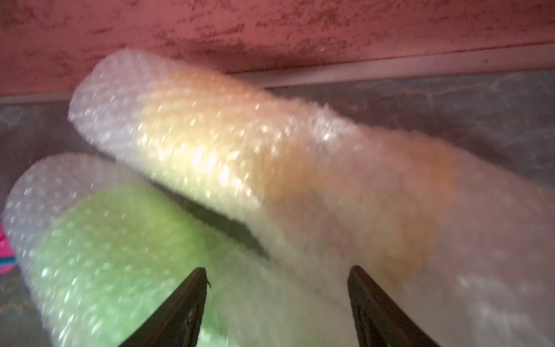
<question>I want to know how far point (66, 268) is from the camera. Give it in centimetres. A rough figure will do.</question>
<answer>about 11 cm</answer>
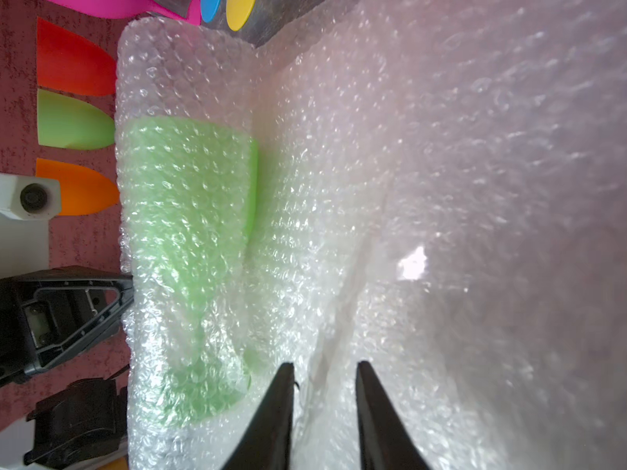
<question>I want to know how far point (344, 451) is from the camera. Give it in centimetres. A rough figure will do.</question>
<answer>about 14 cm</answer>
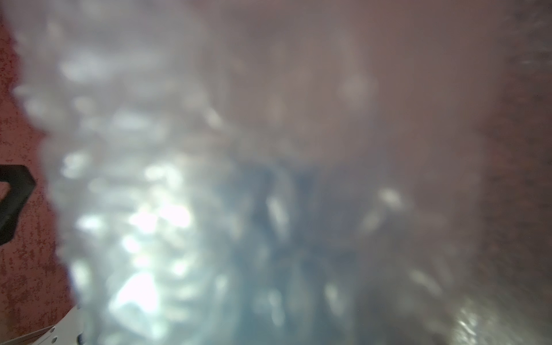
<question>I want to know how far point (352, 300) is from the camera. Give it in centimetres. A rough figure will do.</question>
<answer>about 9 cm</answer>
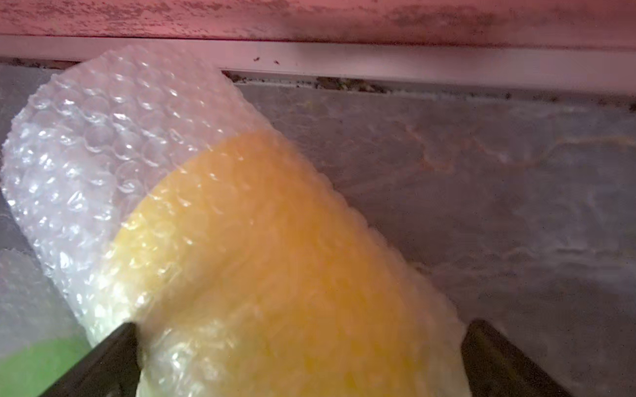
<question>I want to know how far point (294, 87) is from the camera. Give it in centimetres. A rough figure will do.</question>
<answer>about 19 cm</answer>
